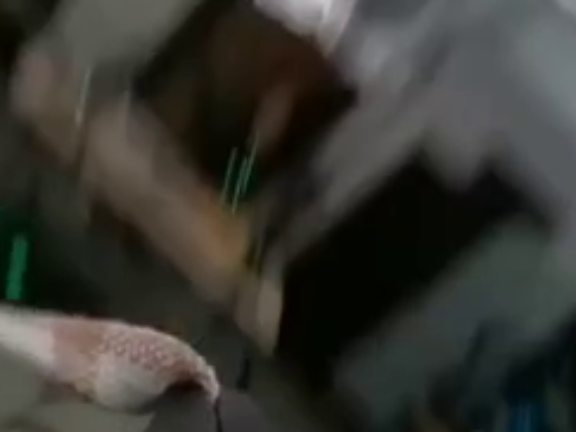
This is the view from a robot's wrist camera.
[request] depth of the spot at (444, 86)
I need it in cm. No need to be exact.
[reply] Around 368 cm.
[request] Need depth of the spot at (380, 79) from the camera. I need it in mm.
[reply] It's 3643 mm away.
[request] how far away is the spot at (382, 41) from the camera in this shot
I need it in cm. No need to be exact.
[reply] Looks like 367 cm.
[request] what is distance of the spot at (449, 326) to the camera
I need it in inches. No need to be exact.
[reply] It's roughly 145 in from the lens.
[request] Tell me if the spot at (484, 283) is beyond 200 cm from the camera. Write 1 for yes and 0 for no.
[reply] 1
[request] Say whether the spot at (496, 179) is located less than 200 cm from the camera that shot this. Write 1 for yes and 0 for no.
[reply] 0
